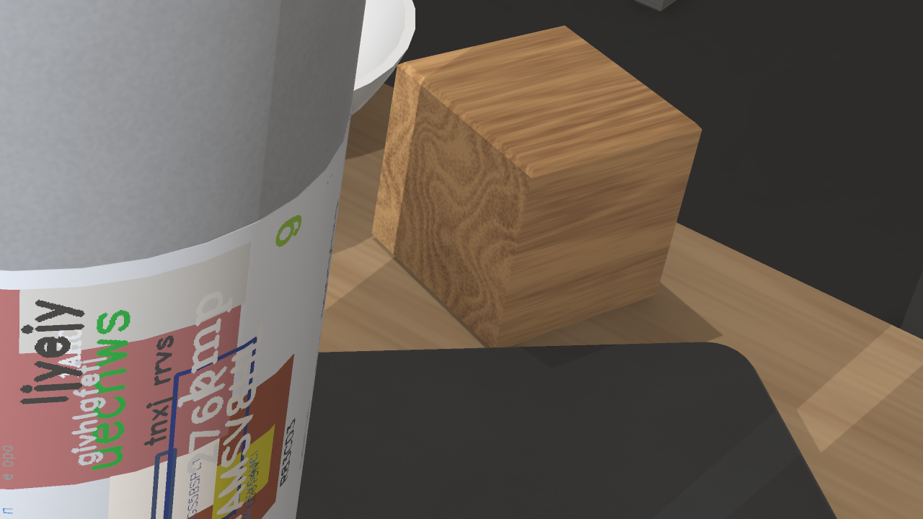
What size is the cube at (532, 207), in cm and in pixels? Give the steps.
True size ≈ 9.0 cm
Edges: (511, 345), (560, 26)
Size in pixels = √((560 - 511)² + (345 - 26)²) = 323 px
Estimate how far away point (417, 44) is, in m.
2.46
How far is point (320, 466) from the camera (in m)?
0.39
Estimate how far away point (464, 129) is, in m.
0.43
